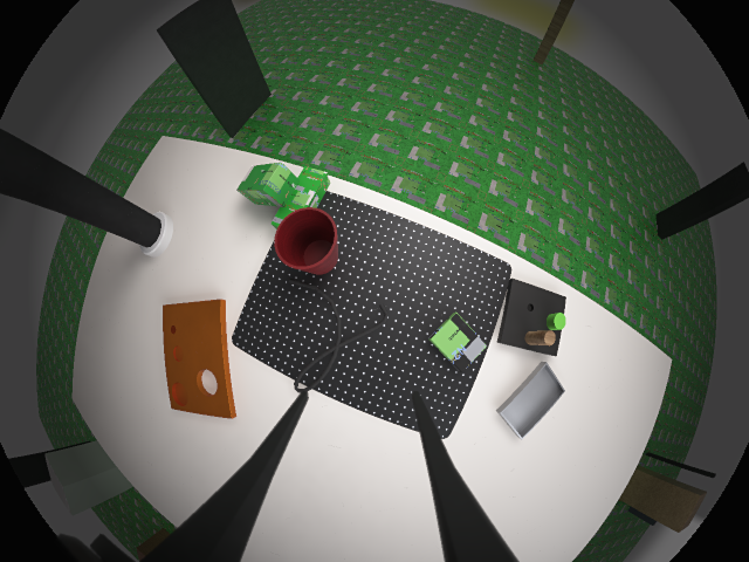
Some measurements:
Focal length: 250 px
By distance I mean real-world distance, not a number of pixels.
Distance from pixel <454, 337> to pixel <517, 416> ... 171 mm
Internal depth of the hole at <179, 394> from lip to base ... 10 mm
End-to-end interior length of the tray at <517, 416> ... 98 mm
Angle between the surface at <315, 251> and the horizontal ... 0°
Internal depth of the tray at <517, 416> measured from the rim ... 12 mm
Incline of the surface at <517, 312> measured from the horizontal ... 0°
